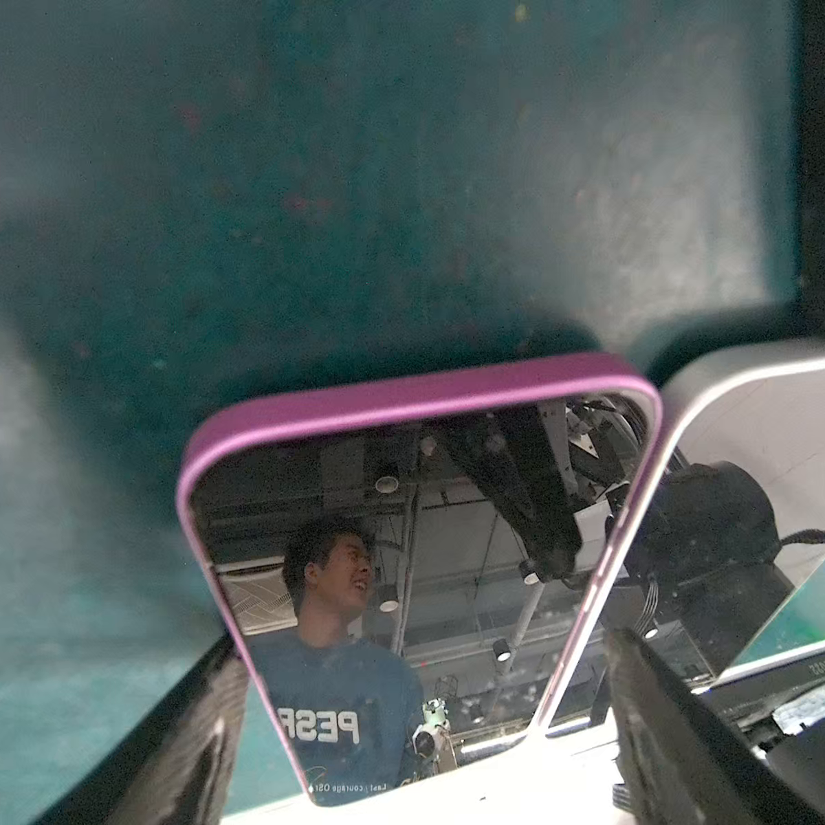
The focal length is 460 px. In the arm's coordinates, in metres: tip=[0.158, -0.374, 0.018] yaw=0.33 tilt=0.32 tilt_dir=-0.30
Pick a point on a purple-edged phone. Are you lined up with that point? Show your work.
Purple-edged phone: pixel (416, 571)
Spot straight below the gripper: (416, 642)
Error right in the image ≈ 0.000 m
Error up in the image ≈ 0.024 m
Image right, in the arm's axes = (cos(yaw), sin(yaw)) = (cos(0.33), sin(0.33)) = (0.946, 0.324)
Image up, in the arm's axes = (-sin(yaw), cos(yaw)) = (-0.324, 0.946)
Move = error right × image right + error up × image up = 0.000 × (0.946, 0.324) + 0.024 × (-0.324, 0.946) = (-0.008, 0.023) m
Goal = tip + move = (0.158, -0.374) + (-0.008, 0.023) = (0.150, -0.351) m
Length of the move = √((-0.008)² + 0.023²) = 0.024 m
Lined up (within 0.02 m)? 0.024 ≥ 0.02, so no
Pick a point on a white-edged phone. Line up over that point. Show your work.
White-edged phone: pixel (808, 442)
Spot straight below the gripper: (416, 642)
Error right in the image ≈ 0.081 m
Error up in the image ≈ 0.035 m
Image right, in the arm's axes = (cos(yaw), sin(yaw)) = (cos(0.33), sin(0.33)) = (0.946, 0.324)
Image up, in the arm's axes = (-sin(yaw), cos(yaw)) = (-0.324, 0.946)
Move = error right × image right + error up × image up = 0.081 × (0.946, 0.324) + 0.035 × (-0.324, 0.946) = (0.065, 0.059) m
Goal = tip + move = (0.158, -0.374) + (0.065, 0.059) = (0.223, -0.315) m
Length of the move = √(0.065² + 0.059²) = 0.088 m
Lined up before moving (within 0.02 m)? 0.088 ≥ 0.02, so no
